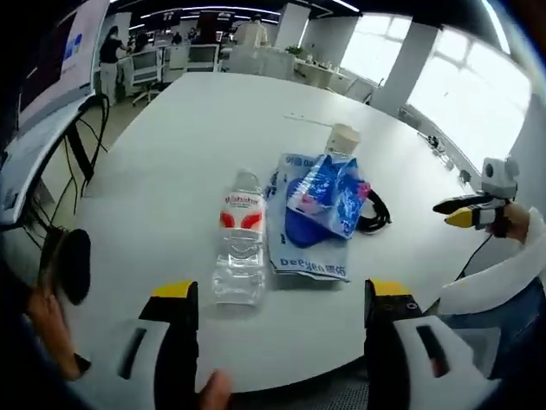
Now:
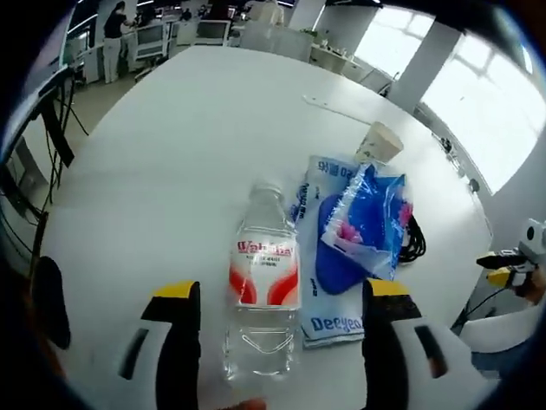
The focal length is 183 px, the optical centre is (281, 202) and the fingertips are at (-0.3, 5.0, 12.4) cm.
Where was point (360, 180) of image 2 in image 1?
[319, 167]
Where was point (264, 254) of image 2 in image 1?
[240, 202]
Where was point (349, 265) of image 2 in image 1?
[311, 224]
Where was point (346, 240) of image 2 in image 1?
[305, 204]
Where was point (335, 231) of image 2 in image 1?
[297, 199]
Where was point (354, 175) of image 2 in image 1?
[314, 164]
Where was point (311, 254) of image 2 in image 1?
[280, 217]
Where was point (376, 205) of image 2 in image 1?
[332, 182]
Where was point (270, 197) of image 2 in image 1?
[248, 177]
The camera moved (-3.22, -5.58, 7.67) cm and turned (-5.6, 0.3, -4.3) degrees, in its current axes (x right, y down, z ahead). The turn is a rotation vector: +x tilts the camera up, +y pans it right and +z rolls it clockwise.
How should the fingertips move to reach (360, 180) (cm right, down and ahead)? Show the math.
Same point in image 1: (319, 167)
Lens distortion: too large to triangulate
Depth by eye ≈ 21.3 cm
Right of the camera ≈ 10.0 cm
Down from the camera ≈ -2.7 cm
From the fingertips = (right, down, depth) - fingertips = (10.0, -2.7, 21.3) - (-0.3, 5.0, 12.4) = (10.3, -7.7, 8.9) cm
If I closed now, would that point be between the fingertips? no
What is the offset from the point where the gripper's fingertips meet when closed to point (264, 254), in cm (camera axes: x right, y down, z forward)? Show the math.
Same point in image 1: (240, 202)
Lens distortion: small
Corrected for the turn = (240, 202) rotated by (5.6, -0.3, 4.3) degrees = (240, 181)
Disparity in y = 181 - 254 = -73 px
Pixels from centre = 181 - 202 = -21 px
Depth = (focal length · move down - pixels from centre · move ahead) / disparity = (183 · (-5.58) - (-21) · 7.67) / (-73) = (-1021.14 - (-161.07)) / (-73) = -860.07 / (-73) = 11.8 cm
Right of the camera = (x - centre x) · depth / focal length = (264 - 281) · 11.8 / 183 = -1.1 cm
Down from the camera = (y - centre y) · depth / focal length = (254 - 202) · 11.8 / 183 = 3.4 cm
From the fingertips = (right, down, depth) - fingertips = (-1.1, 3.4, 11.8) - (-0.3, 5.0, 12.4) = (-0.8, -1.6, -0.6) cm
If I closed now, would that point be between the fingertips? maybe
